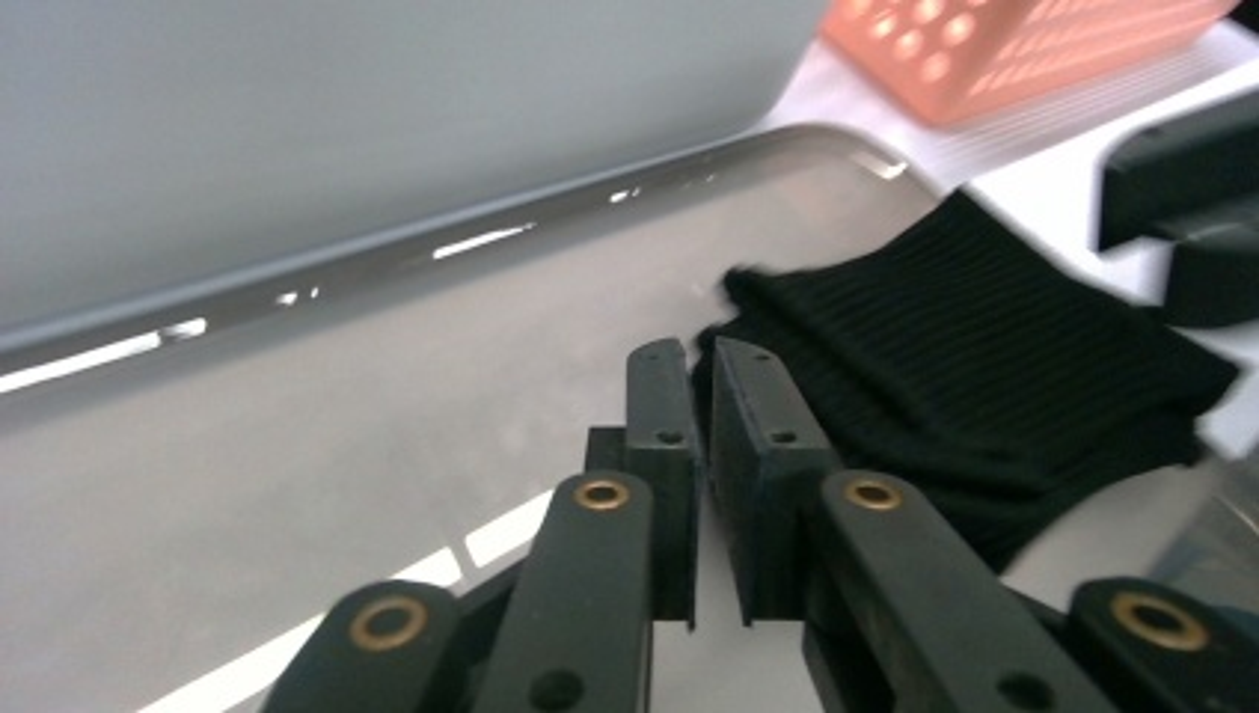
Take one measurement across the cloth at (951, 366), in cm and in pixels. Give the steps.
True span ≈ 12.3 cm
Opposite edges: (762, 271), (1152, 468)
Apparent span = √((1152 − 762)² + (468 − 271)²) = 437 px
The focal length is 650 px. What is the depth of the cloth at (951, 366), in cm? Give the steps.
Distance = focal length × true span / apparent span = 650 × 12.3 / 437 = 18.3 cm
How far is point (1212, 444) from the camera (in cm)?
19.6
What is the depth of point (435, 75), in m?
0.140
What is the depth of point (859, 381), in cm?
17.7
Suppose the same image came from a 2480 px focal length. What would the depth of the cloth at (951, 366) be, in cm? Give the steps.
Distance = focal length × true span / apparent span = 2480 × 12.3 / 437 = 69.8 cm
